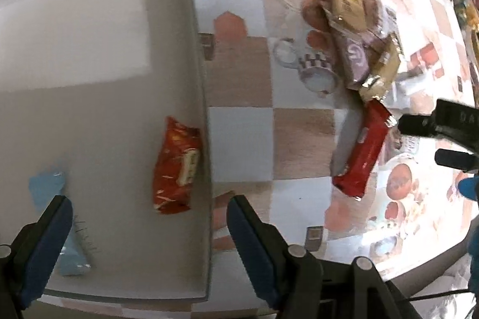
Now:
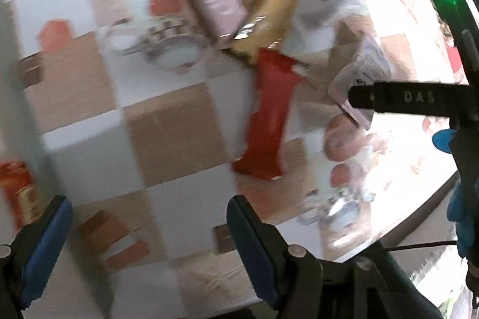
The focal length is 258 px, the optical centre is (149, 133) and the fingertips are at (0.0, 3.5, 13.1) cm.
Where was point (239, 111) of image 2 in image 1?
[348, 139]
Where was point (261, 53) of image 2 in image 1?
[371, 101]
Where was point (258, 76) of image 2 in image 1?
[366, 117]
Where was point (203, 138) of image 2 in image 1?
[321, 152]
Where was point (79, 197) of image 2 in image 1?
[221, 172]
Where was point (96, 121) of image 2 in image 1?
[252, 111]
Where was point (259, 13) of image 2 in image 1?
[376, 72]
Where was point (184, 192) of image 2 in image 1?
[298, 191]
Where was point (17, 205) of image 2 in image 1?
[177, 163]
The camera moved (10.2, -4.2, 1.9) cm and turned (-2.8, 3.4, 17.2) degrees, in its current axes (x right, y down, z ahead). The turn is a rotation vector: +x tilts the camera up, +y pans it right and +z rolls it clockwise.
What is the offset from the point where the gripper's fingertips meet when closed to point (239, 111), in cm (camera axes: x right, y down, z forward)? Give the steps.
In image 1: (348, 139)
Lens distortion: too large to triangulate
Depth by eye: about 18.2 cm
Right of the camera: about 6.6 cm
Down from the camera: about -1.6 cm
From the fingertips = (right, down, depth) - fingertips = (6.6, -1.6, 18.2) - (0.0, 3.5, 13.1) = (6.6, -5.1, 5.1) cm
If I closed now, would that point be between the fingertips? no
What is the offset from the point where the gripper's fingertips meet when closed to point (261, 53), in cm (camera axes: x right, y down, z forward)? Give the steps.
In image 1: (371, 101)
Lens distortion: too large to triangulate
Depth by eye: about 16.5 cm
Right of the camera: about 7.9 cm
Down from the camera: about -5.6 cm
From the fingertips = (right, down, depth) - fingertips = (7.9, -5.6, 16.5) - (0.0, 3.5, 13.1) = (7.9, -9.1, 3.4) cm
If I closed now, would that point be between the fingertips? no
